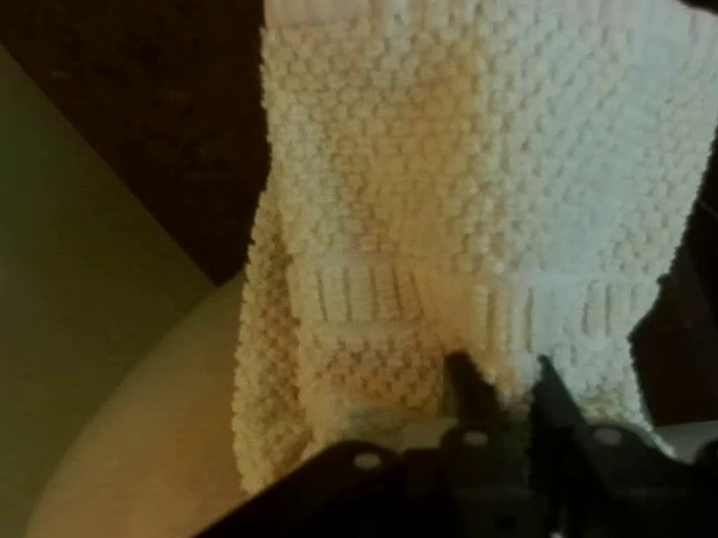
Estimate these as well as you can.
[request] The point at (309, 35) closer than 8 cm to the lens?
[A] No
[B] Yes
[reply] A
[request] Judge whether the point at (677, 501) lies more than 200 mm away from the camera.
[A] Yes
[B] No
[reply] B
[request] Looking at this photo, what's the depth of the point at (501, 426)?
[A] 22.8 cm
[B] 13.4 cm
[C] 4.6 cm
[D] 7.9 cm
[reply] B
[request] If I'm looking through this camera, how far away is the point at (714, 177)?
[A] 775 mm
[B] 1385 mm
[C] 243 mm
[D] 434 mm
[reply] D
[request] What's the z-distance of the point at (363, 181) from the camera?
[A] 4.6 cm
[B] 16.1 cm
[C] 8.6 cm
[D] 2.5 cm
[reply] B
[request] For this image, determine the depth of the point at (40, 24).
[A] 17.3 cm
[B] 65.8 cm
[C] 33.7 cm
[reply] C
